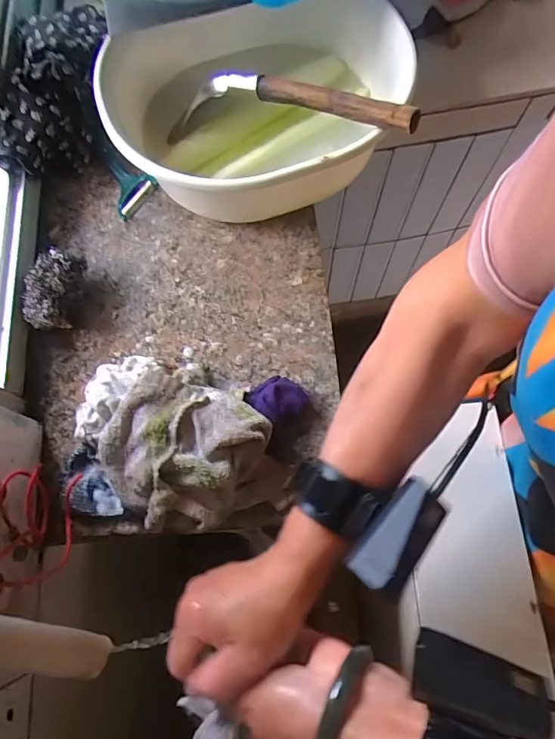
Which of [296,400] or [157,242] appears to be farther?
[157,242]

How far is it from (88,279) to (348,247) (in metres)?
0.53

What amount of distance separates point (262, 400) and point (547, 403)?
0.925 feet

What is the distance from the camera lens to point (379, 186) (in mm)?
751

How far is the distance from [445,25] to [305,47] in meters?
0.21

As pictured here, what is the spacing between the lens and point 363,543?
11.07 inches

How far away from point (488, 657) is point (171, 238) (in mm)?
489

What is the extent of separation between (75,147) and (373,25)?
37.1cm

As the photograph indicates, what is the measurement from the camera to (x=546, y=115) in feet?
2.21

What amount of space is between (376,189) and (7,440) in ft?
2.08

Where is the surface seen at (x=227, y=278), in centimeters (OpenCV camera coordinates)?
(-5.7, -10.3, 52.6)

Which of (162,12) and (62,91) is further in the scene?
(162,12)

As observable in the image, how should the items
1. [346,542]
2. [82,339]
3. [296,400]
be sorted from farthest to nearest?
[82,339] > [296,400] > [346,542]

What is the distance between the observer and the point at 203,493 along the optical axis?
41.7 centimetres

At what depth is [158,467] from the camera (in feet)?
1.29

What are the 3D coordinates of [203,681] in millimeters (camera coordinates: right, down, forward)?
(-46, 195, 292)

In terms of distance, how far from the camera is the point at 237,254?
0.54 metres

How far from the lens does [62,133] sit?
0.54m

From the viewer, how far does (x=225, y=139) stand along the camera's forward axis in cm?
54.6

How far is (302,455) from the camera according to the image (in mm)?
461

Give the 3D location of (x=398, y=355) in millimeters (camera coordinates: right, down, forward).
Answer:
(74, -9, 288)

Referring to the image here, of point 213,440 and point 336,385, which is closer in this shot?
point 213,440

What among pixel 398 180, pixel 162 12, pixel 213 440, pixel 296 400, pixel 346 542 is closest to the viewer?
pixel 346 542
